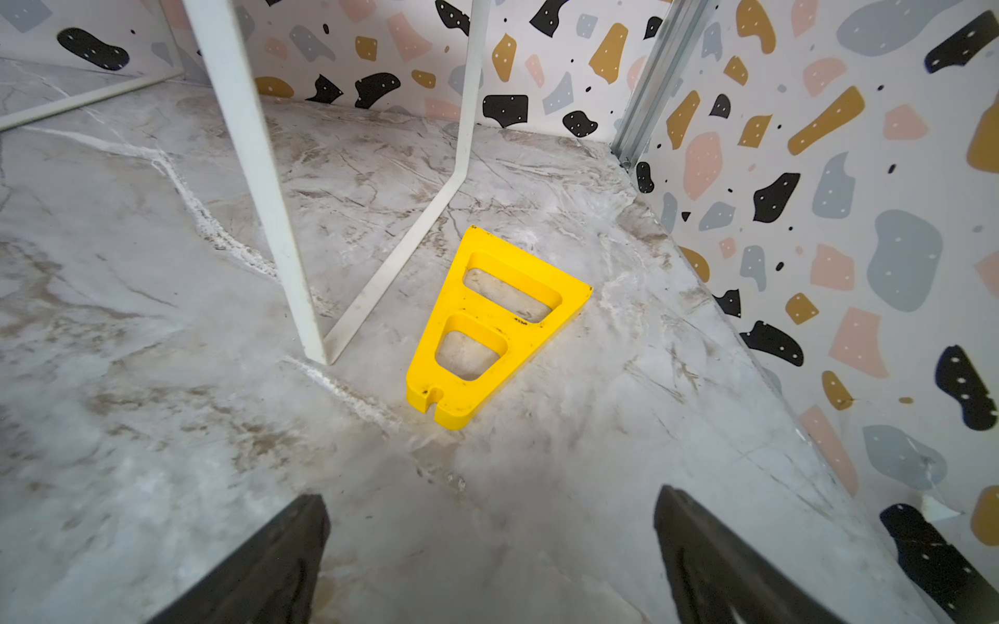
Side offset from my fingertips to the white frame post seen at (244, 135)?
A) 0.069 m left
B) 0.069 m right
A)

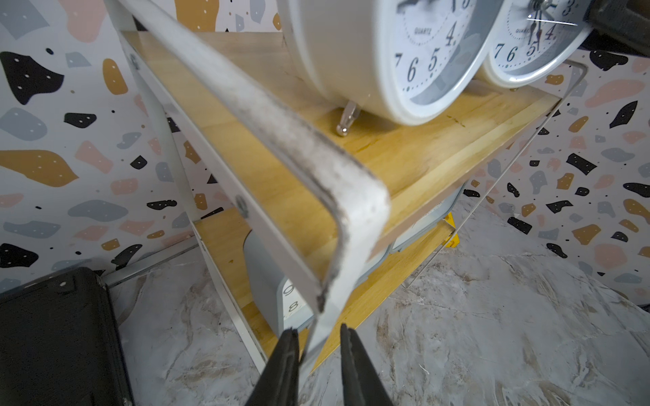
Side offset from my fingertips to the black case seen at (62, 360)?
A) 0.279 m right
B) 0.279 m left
B)

